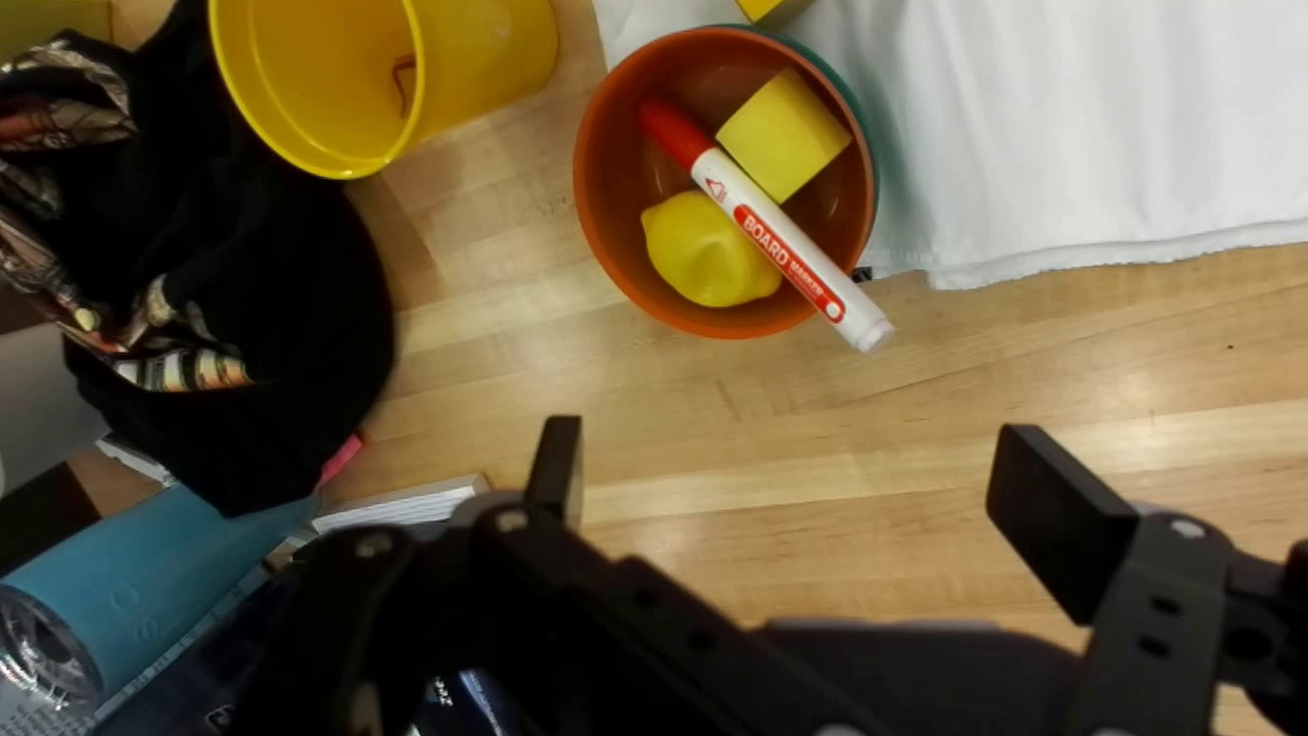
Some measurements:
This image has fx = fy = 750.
**Relative to the orange bowl at (611, 194), how far left/right, up/down and forward/back is the lemon at (706, 251), using the camera's directions?**
Right: 3.9cm, down: 2.8cm, back: 2.1cm.

**Is the lemon narrower than 10cm or not? Return a boolean.**
True

**Considering the location of the yellow cup at (480, 61), what displacement along the camera's left/right, up/down and forward/back would the lemon at (706, 251) need to reach it?**
Left: 8.6cm, up: 6.8cm, back: 1.8cm.

